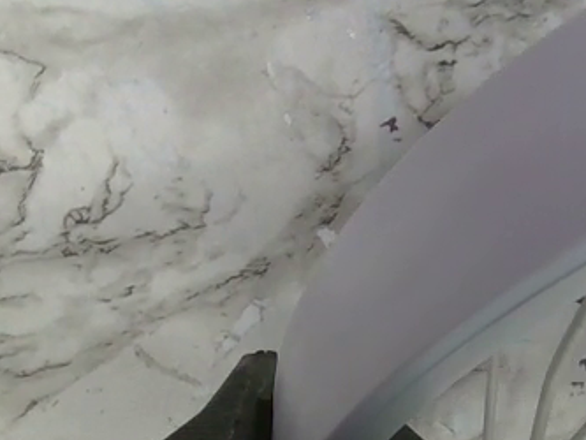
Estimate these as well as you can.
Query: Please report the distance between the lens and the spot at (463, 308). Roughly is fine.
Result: 0.06 meters
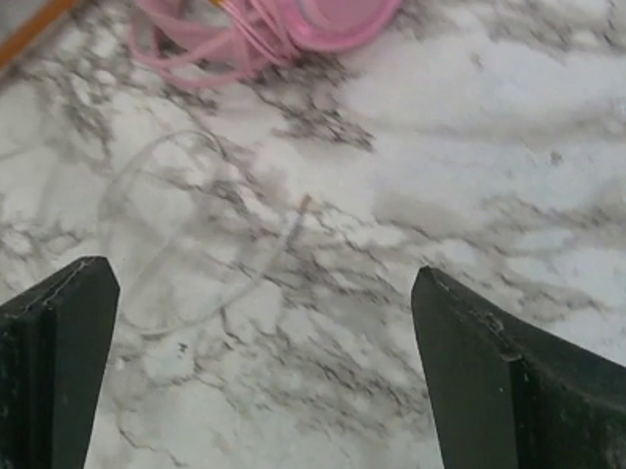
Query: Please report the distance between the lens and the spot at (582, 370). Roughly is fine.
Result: 0.09 meters
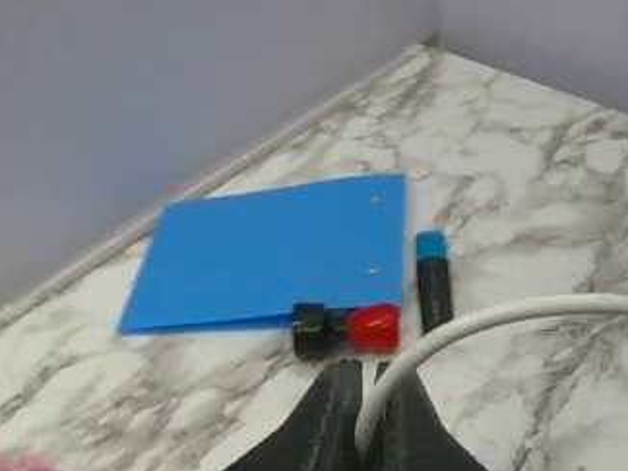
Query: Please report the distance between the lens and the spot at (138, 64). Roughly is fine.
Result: 0.66 meters
